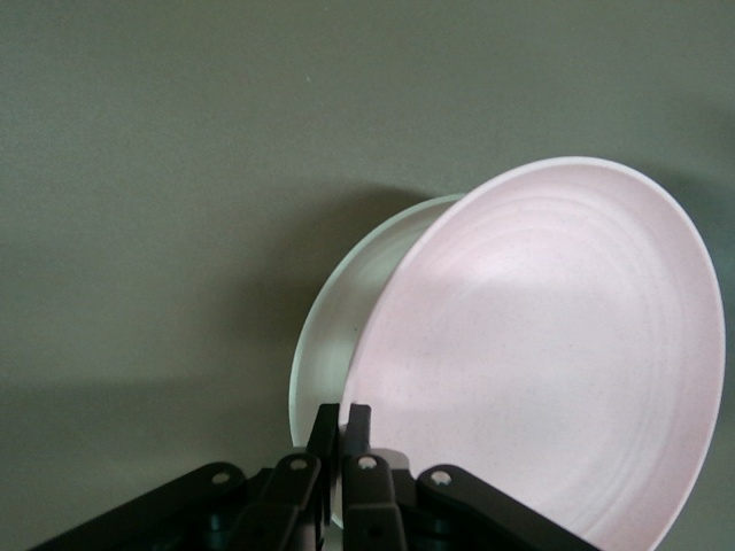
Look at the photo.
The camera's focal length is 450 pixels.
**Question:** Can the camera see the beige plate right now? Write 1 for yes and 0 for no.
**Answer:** 1

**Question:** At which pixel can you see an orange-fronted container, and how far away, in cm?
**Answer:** There isn't an orange-fronted container in this view.

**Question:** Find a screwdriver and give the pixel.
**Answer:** There isn't a screwdriver in this view.

